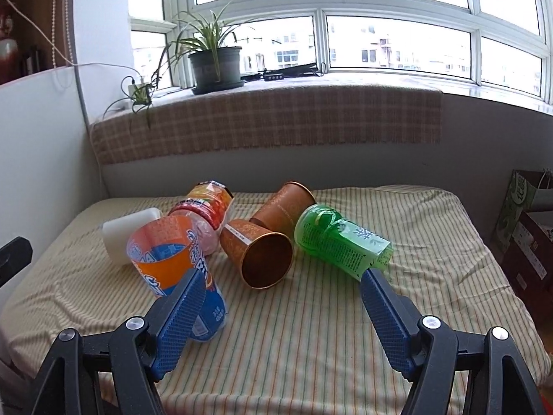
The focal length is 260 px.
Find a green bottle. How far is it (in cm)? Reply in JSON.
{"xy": [343, 245], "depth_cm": 28.7}
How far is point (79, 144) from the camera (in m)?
0.566
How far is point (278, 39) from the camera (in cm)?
113.4
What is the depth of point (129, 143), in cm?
60.2
